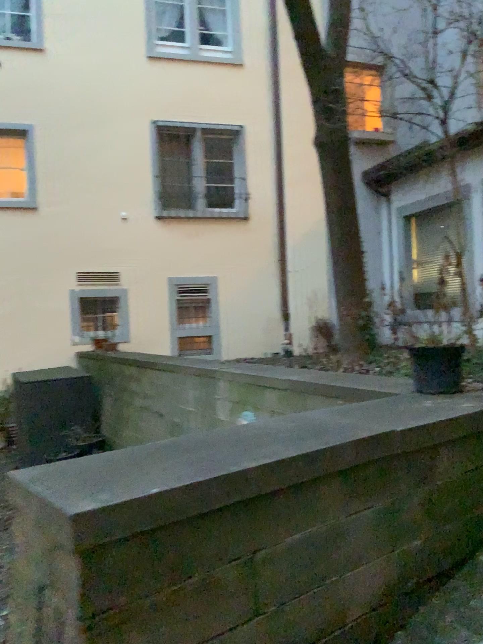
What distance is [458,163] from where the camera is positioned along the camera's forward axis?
4.55 m

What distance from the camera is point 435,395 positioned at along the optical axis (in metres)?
2.46

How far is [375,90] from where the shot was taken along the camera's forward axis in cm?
449

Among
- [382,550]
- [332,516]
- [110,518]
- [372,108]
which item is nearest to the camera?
[110,518]

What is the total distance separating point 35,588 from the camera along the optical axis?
47.8 inches

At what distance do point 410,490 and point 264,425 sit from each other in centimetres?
55

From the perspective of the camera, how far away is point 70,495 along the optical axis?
1.15m

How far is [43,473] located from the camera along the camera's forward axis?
1.34m

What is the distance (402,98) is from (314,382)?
2.78 metres

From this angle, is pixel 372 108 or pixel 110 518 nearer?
pixel 110 518

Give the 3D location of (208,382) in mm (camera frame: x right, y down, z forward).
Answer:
(-257, 548, 4320)

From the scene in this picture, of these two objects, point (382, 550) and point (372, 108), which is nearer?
point (382, 550)

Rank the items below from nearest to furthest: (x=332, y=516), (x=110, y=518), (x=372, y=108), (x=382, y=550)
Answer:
(x=110, y=518) < (x=332, y=516) < (x=382, y=550) < (x=372, y=108)

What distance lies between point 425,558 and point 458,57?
148 inches

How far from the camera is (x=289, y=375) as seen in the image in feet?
11.5

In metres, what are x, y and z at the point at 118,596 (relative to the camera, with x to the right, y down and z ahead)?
(-0.27, 0.62, 1.17)

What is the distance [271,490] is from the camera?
1452 mm

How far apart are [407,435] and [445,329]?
93 centimetres

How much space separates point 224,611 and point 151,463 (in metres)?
0.41

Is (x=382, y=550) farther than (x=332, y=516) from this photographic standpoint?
Yes

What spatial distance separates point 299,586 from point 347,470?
0.36 meters

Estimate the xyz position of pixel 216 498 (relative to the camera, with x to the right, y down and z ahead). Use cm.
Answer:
(-6, 46, 133)

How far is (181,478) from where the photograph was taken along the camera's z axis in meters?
1.27
